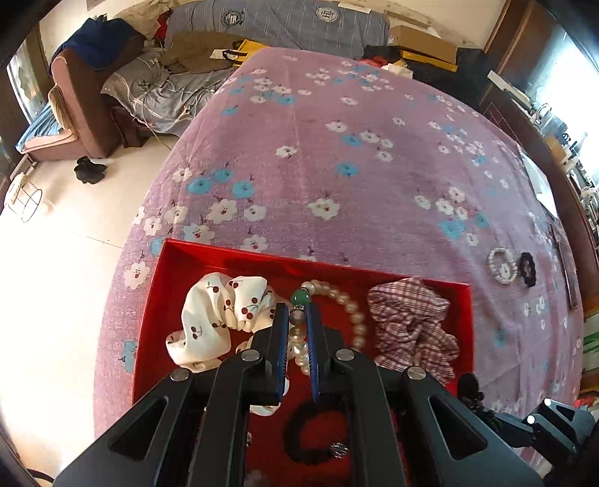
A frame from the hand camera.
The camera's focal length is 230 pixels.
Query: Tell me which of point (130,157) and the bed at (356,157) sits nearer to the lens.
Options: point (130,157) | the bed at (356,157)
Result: the bed at (356,157)
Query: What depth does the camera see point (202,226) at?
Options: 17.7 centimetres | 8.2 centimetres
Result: 17.7 centimetres
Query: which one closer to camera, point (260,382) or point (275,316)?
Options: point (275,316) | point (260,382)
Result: point (260,382)
